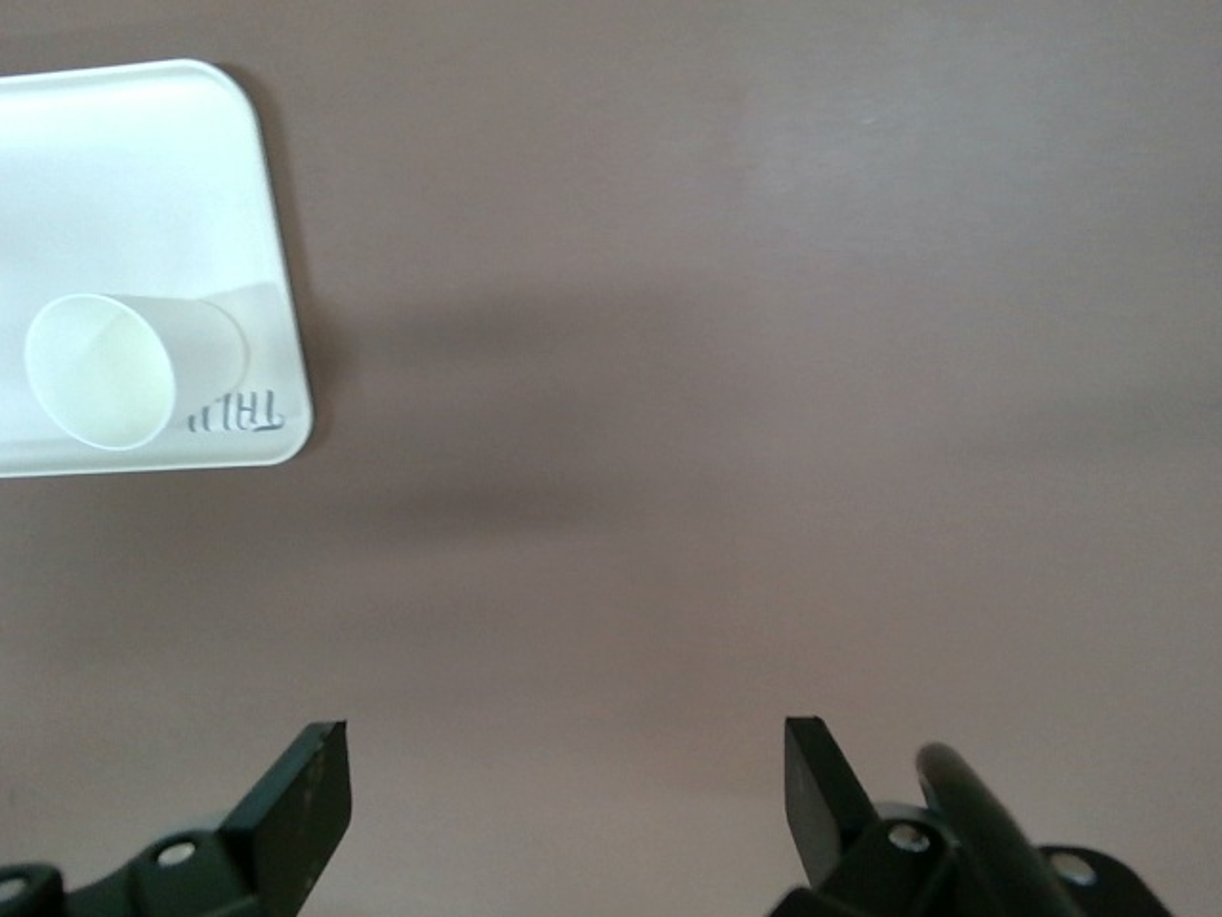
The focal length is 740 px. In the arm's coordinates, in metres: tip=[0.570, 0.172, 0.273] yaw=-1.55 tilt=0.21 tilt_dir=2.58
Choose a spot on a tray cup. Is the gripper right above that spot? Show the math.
Tray cup: pixel (126, 363)
Spot straight below the gripper: (645, 429)
Error right in the picture ≈ -0.304 m
Error up in the picture ≈ 0.039 m
Picture right, in the arm's axes = (cos(yaw), sin(yaw)) = (cos(-1.55), sin(-1.55)) = (0.021, -1.000)
Picture up, in the arm's axes = (-sin(yaw), cos(yaw)) = (1.000, 0.021)
Move = error right × picture right + error up × picture up = -0.304 × (0.021, -1.000) + 0.039 × (1.000, 0.021) = (0.033, 0.305) m
New position = tip + move = (0.570, 0.172) + (0.033, 0.305) = (0.603, 0.477) m
Distance to move = √(0.033² + 0.305²) = 0.307 m
Lined up (within 0.02 m)? 0.307 ≥ 0.02, so no
